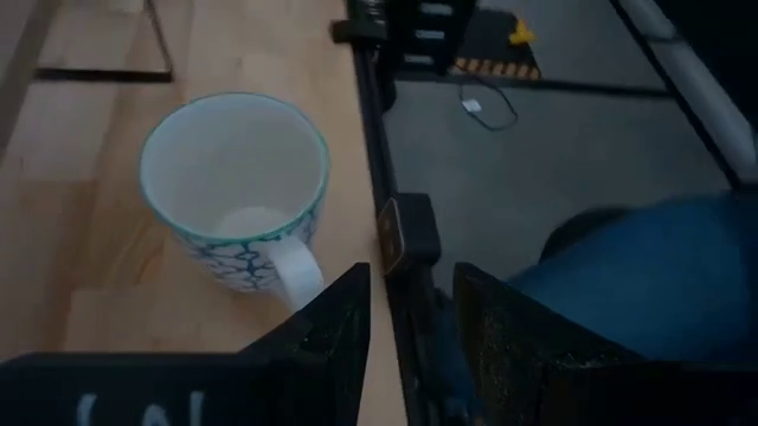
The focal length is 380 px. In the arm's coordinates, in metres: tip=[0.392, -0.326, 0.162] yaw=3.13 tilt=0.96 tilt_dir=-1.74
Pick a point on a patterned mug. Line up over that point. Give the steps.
Patterned mug: at (235, 159)
Going straight down, the gripper lands at: (340, 387)
Error right in the picture ≈ -0.078 m
Error up in the picture ≈ 0.103 m
Picture right, in the arm's axes = (cos(yaw), sin(yaw)) = (cos(3.13), sin(3.13)) = (-1.000, 0.012)
Picture up, in the arm's axes = (-sin(yaw), cos(yaw)) = (-0.012, -1.000)
Move = error right × picture right + error up × picture up = -0.078 × (-1.000, 0.012) + 0.103 × (-0.012, -1.000) = (0.077, -0.104) m
New position = tip + move = (0.392, -0.326) + (0.077, -0.104) = (0.469, -0.430) m
Length of the move = √(0.077² + (-0.104)²) = 0.129 m
Lined up to begin with (within 0.02 m)? 0.129 ≥ 0.02, so no
